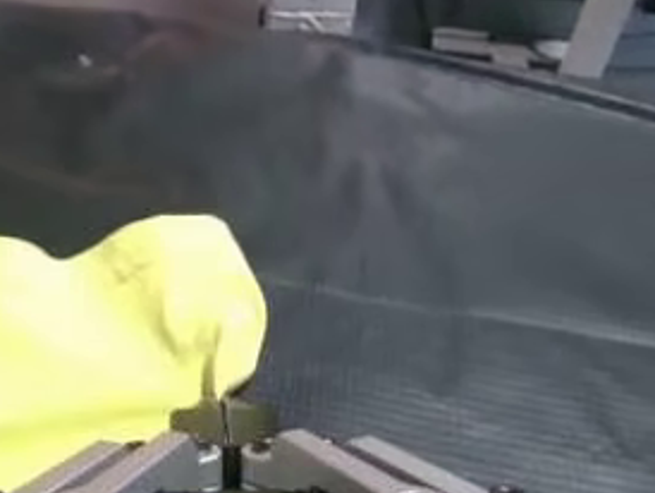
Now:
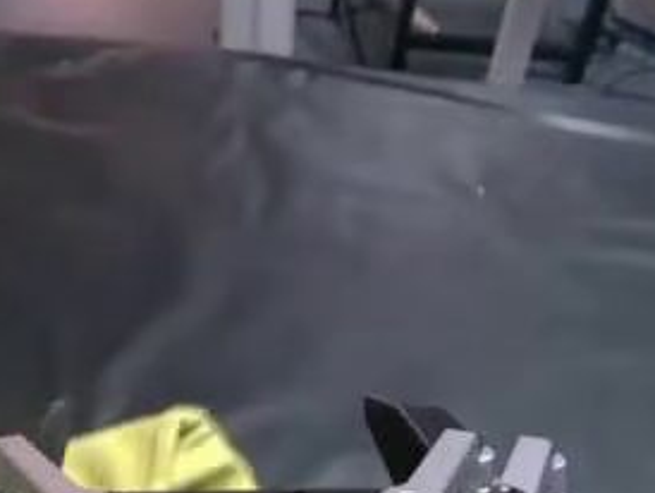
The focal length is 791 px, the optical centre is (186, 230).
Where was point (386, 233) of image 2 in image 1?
[616, 411]
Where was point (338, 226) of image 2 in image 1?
[536, 393]
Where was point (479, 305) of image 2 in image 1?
out of view
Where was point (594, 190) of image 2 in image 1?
out of view
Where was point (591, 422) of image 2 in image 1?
out of view
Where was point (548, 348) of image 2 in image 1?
out of view
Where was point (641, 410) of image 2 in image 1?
out of view
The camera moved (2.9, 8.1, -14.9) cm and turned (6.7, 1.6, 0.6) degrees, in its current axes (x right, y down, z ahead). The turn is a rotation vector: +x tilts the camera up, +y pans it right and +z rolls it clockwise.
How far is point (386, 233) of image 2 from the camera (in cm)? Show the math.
Same point in image 1: (616, 411)
Lens distortion: small
Without the rotation = (616, 411) rotated by (-6.7, -1.6, -0.6) degrees = (604, 503)
Disparity in y = 503 - 233 = 270 px
Pixels from centre = 503 - 230 = 273 px
Depth = (focal length * move down - pixels from centre * move ahead) / disparity = (791 * 8.1 - 273 * (-14.9)) / 270 = (6407.1 - (-4067.7)) / 270 = 10474.8 / 270 = 38.8 cm
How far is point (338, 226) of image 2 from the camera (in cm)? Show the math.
Same point in image 1: (536, 393)
Lens distortion: small
Without the rotation = (536, 393) rotated by (-6.7, -1.6, -0.6) degrees = (523, 486)
Disparity in y = 486 - 226 = 260 px
Pixels from centre = 486 - 230 = 256 px
Depth = (focal length * move down - pixels from centre * move ahead) / disparity = (791 * 8.1 - 256 * (-14.9)) / 260 = (6407.1 - (-3814.4)) / 260 = 10221.5 / 260 = 39.3 cm
